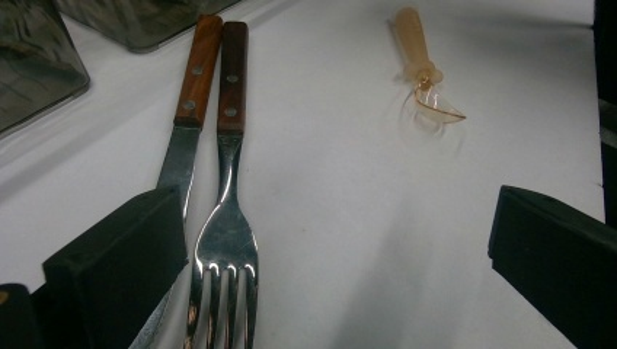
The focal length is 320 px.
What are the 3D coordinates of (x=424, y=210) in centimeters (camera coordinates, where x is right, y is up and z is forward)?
(5.5, -1.7, 15.0)

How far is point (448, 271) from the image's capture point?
0.134m

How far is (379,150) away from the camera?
0.170 m

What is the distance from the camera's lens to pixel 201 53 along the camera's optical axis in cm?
18.1

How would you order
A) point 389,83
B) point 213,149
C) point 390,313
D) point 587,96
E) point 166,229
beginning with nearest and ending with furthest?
1. point 166,229
2. point 390,313
3. point 213,149
4. point 389,83
5. point 587,96

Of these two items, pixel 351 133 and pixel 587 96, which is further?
pixel 587 96

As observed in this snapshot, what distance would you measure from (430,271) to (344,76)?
130 mm

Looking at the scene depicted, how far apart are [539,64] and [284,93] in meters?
0.212

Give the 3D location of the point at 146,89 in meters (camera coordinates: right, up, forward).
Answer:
(-0.090, 0.047, 0.173)

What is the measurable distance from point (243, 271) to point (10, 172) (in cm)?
10.9

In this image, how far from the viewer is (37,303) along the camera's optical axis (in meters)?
0.052

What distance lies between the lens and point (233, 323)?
109 millimetres

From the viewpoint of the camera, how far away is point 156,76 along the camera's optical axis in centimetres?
18.1

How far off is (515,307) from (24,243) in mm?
193

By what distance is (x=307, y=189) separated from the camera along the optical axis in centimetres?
14.8

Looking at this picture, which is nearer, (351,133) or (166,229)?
(166,229)

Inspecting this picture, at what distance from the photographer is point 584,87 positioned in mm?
237

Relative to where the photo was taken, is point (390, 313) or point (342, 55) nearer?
point (390, 313)

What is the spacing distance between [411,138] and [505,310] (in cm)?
9.4

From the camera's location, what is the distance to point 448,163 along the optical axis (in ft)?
0.560

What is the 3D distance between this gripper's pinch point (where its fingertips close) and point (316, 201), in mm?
32

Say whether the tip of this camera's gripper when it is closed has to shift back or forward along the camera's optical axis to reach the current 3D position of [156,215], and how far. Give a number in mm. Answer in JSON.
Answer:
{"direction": "back", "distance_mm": 42}

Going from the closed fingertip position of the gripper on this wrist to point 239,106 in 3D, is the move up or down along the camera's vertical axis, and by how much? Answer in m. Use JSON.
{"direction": "up", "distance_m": 0.042}

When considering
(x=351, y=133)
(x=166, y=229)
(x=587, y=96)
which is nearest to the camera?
(x=166, y=229)

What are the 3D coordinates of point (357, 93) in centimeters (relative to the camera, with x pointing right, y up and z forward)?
(3.0, 5.0, 19.6)

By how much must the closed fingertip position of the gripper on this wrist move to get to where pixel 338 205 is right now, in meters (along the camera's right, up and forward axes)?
(0.004, -0.007, 0.032)

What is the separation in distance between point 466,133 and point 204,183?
15.1 centimetres
